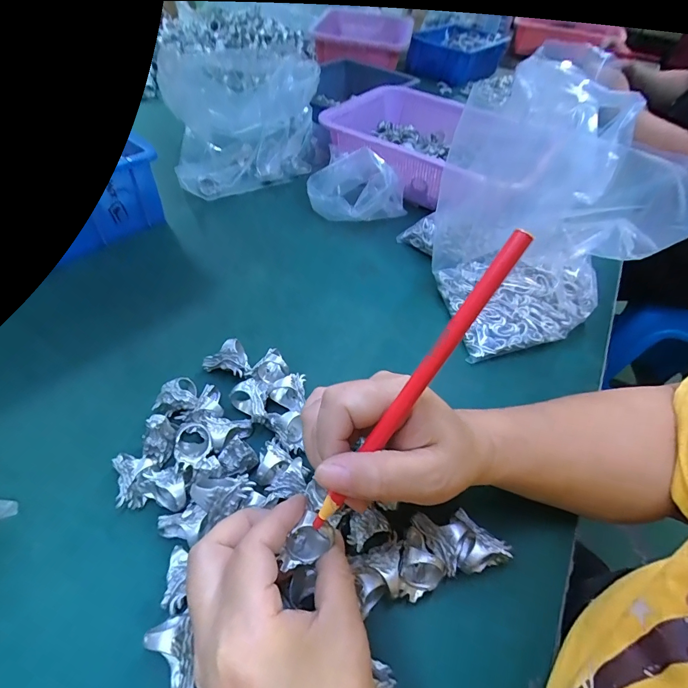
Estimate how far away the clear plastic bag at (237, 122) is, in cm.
52.6
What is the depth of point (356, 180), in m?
0.448
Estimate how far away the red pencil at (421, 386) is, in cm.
17.5
